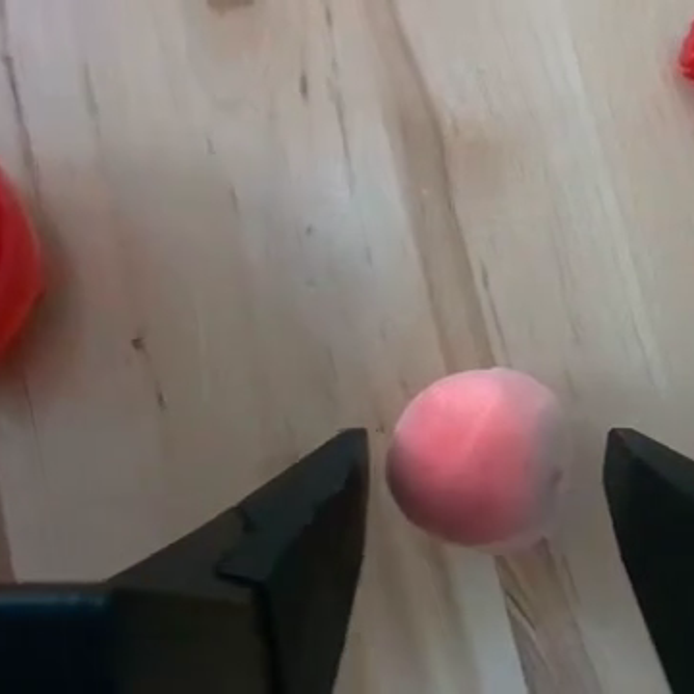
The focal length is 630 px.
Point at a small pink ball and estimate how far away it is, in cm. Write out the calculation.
Position in the image: (477, 457)
Endpoints: (454, 542), (500, 368)
Apparent span = sqrt((500 - 454)**2 + (542 - 368)**2) = 180 px
Physical span ~ 2.9 cm
Distance = focal length * physical span / apparent span = 630 * 2.9 / 180 = 10.2 cm
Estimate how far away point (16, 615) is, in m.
0.03
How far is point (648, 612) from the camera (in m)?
0.09
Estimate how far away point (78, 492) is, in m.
0.12
